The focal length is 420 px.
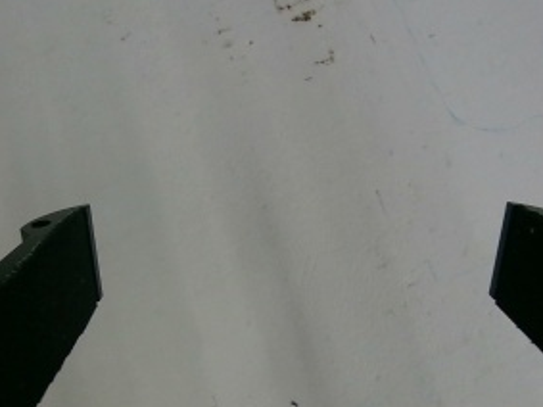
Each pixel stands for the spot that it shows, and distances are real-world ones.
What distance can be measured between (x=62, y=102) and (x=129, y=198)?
77 millimetres

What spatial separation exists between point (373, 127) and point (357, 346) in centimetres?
13.4

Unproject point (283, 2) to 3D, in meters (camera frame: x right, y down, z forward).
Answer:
(0.007, -0.133, 0.273)

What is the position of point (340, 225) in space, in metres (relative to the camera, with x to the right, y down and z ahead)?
(0.042, 0.013, 0.258)

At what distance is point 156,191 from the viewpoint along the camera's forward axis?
0.830 feet

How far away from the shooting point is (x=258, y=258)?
9.93 inches

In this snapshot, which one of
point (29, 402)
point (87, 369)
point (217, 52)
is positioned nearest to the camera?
point (29, 402)

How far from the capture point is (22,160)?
250mm

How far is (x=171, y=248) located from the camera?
0.250 meters

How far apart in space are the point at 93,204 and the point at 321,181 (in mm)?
141

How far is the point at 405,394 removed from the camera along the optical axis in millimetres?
250

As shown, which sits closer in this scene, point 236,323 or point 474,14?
point 236,323

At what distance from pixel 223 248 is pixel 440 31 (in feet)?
0.657

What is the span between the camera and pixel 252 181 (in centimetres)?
25.7

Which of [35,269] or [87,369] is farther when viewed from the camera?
[87,369]

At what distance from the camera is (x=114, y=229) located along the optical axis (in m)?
0.249

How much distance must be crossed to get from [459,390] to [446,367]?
0.015 m

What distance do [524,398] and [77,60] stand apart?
34.3 cm

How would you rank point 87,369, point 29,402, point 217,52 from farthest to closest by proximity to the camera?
point 217,52 > point 87,369 > point 29,402

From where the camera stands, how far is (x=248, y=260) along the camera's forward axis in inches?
9.91

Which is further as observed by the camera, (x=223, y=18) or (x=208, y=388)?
(x=223, y=18)

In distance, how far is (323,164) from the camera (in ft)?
0.858

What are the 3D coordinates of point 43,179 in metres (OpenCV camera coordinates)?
(-0.142, -0.015, 0.250)
